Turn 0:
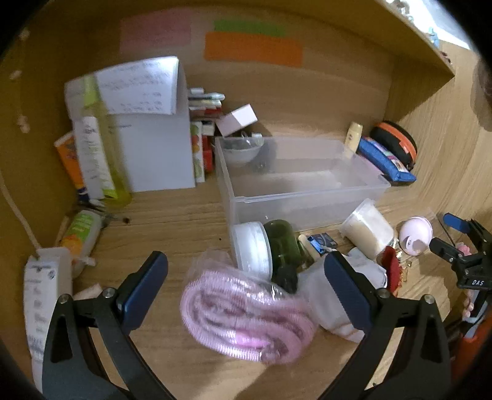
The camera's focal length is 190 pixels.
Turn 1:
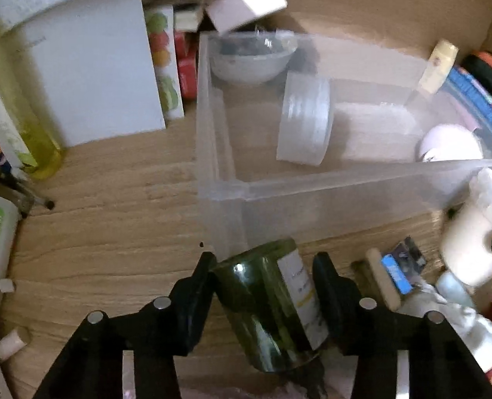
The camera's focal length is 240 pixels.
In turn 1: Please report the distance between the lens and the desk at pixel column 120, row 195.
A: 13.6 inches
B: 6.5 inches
B
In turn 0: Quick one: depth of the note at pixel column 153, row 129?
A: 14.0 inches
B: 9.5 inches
B
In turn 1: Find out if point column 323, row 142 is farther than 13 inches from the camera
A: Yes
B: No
B
